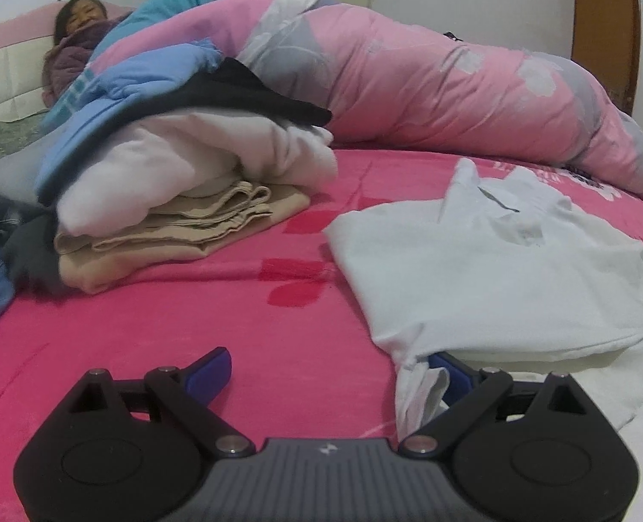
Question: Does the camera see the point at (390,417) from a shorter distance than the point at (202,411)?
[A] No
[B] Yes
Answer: A

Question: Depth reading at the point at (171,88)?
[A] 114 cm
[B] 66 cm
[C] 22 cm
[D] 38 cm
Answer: C

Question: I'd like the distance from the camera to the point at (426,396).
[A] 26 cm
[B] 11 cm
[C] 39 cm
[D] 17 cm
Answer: B

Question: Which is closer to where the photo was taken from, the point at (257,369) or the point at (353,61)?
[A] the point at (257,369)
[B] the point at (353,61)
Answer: A

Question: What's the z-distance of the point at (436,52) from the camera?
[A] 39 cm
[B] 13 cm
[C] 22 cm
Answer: A

